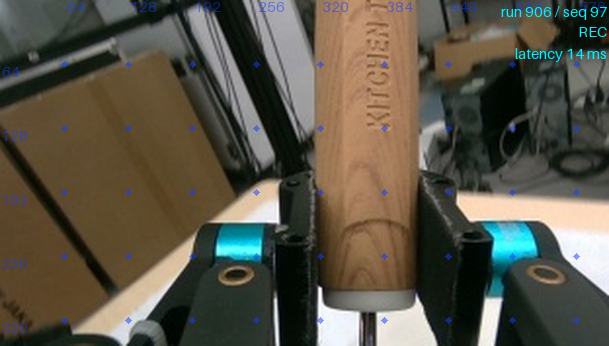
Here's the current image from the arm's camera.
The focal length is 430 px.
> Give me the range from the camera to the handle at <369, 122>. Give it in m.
0.10
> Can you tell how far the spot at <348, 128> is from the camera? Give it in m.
0.10
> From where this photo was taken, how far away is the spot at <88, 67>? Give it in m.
2.17
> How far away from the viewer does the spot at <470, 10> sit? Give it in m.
3.11
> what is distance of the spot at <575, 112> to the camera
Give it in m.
1.91
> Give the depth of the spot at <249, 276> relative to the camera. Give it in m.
0.07
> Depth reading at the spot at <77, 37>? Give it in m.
1.19
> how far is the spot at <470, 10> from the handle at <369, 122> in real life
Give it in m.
3.46
